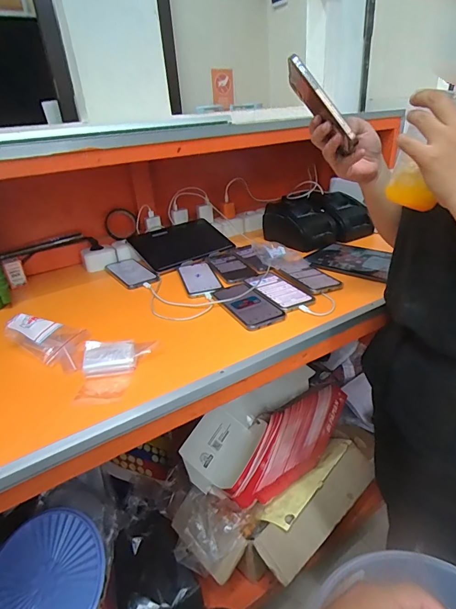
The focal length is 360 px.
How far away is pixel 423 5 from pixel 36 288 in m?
1.59

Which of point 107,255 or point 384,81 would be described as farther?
point 384,81

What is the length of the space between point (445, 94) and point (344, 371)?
1128 mm

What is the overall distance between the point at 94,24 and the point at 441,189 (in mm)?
903

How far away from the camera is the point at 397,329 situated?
0.60 m

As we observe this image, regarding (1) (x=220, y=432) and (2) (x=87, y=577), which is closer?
(2) (x=87, y=577)

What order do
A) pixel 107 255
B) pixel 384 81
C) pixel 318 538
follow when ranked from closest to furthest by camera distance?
1. pixel 318 538
2. pixel 107 255
3. pixel 384 81

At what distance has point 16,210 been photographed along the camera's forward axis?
81.3 centimetres

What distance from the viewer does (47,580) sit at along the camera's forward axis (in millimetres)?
737

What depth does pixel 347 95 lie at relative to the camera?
1.37 metres

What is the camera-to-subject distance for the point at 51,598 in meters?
0.72

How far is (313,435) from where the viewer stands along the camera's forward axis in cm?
96.2

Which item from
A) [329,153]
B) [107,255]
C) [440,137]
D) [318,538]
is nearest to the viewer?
[440,137]

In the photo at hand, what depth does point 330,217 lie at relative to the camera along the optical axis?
3.318 ft

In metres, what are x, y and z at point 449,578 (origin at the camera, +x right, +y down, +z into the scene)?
(0.250, 0.309, 0.410)

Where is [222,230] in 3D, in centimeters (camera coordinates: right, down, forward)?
(-1.6, -23.0, 112.9)

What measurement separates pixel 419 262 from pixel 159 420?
419 mm

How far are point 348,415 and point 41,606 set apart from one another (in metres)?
0.97

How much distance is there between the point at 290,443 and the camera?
0.93m

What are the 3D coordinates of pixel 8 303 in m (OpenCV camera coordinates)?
(-0.501, -0.002, 0.830)

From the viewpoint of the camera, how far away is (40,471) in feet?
1.39

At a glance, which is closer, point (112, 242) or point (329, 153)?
point (329, 153)

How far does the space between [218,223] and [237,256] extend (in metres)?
0.23
